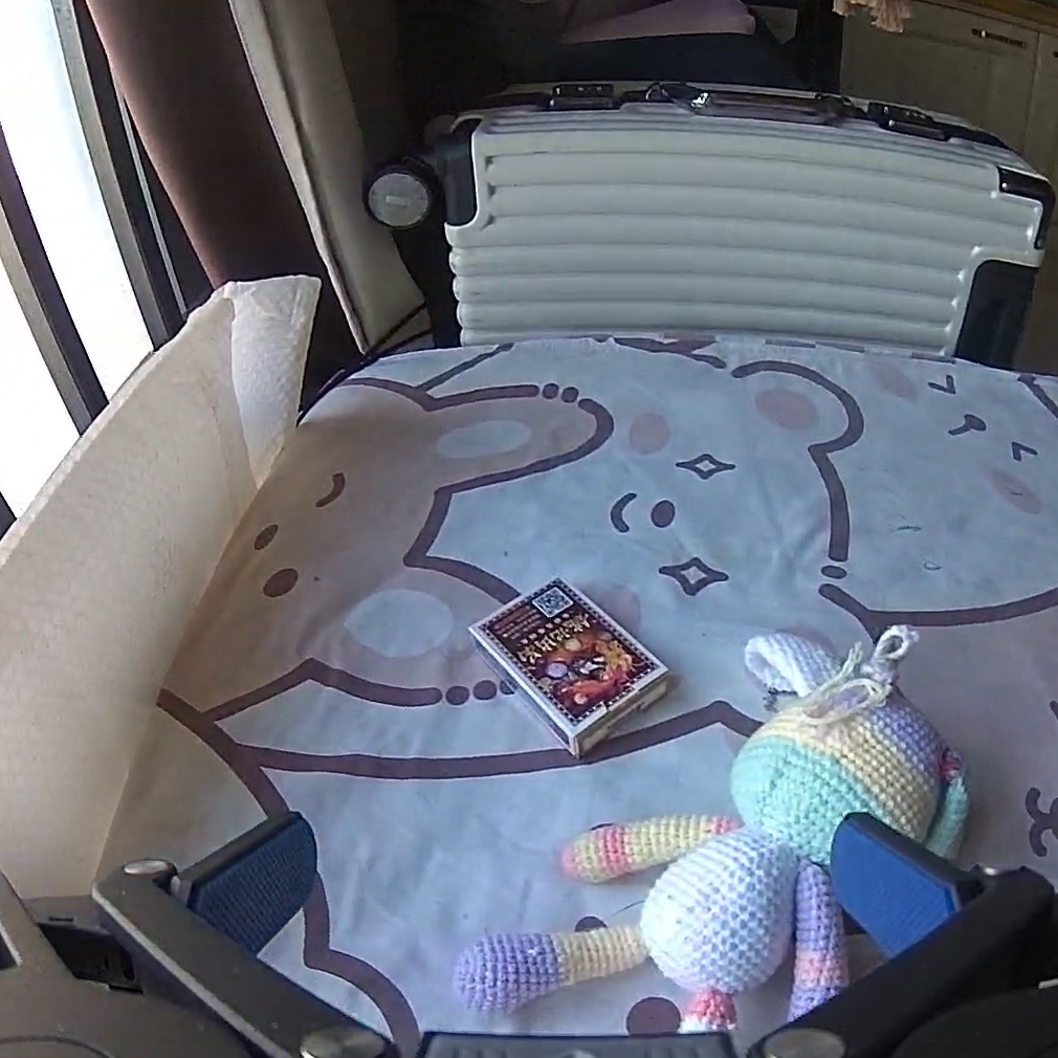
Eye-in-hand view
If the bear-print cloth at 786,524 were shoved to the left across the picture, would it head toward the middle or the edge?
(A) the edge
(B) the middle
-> B
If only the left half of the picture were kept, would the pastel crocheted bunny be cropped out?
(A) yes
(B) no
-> A
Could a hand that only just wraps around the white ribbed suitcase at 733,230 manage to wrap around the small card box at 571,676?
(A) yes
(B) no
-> A
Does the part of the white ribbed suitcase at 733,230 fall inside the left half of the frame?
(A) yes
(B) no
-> B
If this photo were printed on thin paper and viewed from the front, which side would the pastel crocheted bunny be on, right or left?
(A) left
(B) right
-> B
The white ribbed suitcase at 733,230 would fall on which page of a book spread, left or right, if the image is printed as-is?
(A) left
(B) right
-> B
